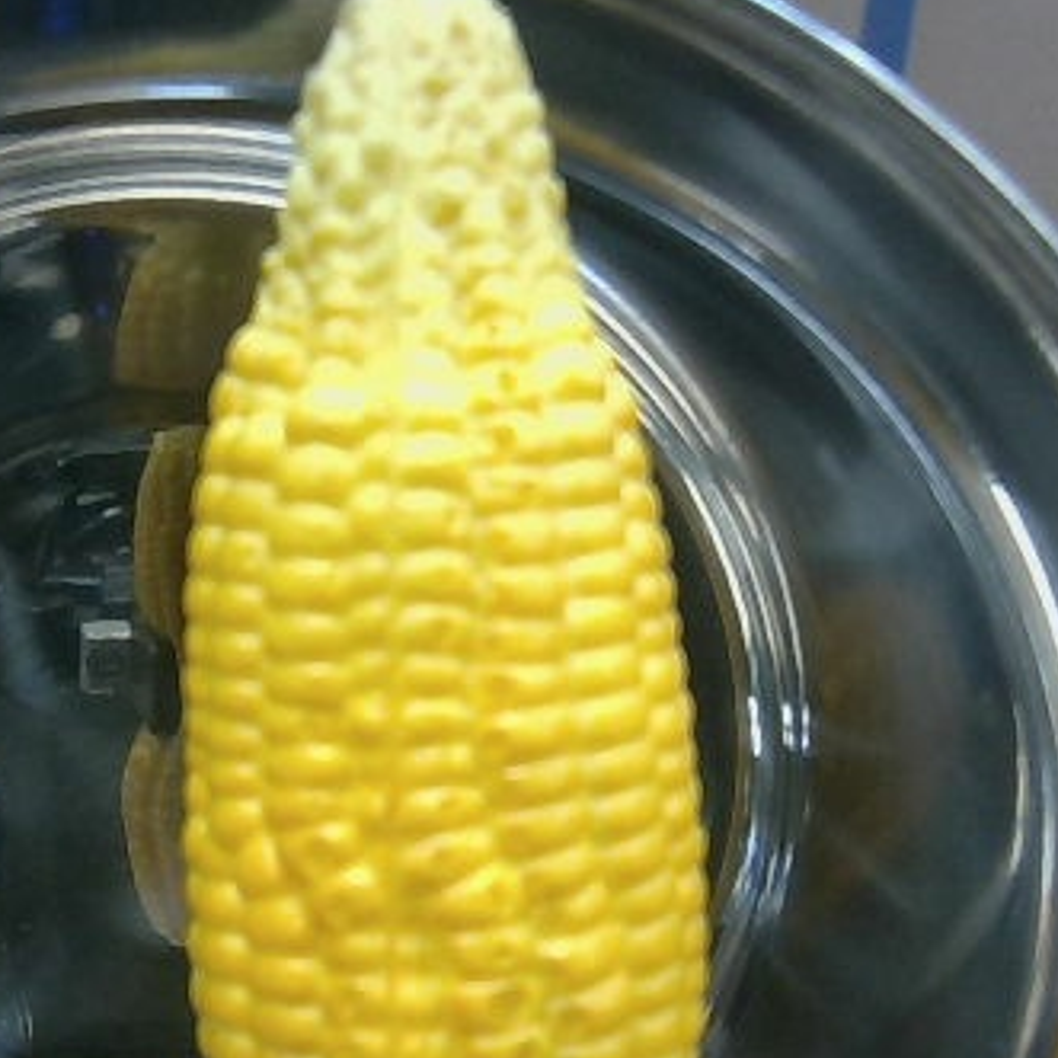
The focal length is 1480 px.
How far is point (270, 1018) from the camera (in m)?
0.121
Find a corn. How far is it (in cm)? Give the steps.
Pixel: (445, 839)
Endpoints: (187, 684), (682, 677)
Span in pixels = √((682 − 187)² + (684 − 677)²) = 495 px
Real span ≈ 4.1 cm
Depth = focal length × real span ÷ span in pixels = 1480 × 4.1 ÷ 495 = 12.3 cm
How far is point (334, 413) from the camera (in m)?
0.114
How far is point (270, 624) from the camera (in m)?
0.117
